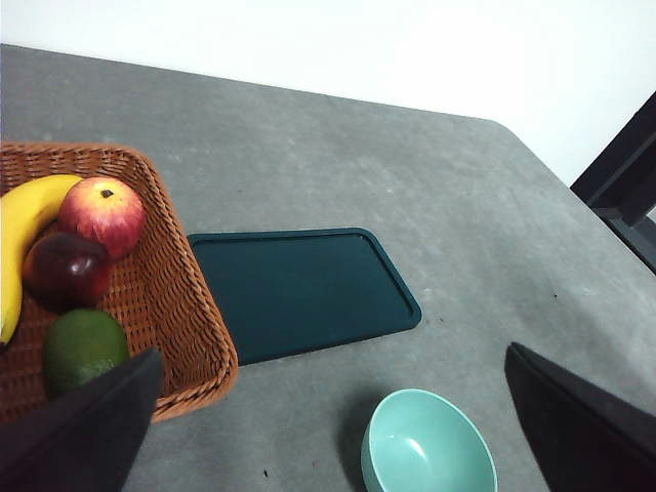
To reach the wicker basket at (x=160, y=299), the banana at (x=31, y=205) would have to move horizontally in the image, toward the right.
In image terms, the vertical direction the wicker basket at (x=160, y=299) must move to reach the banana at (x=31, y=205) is up.
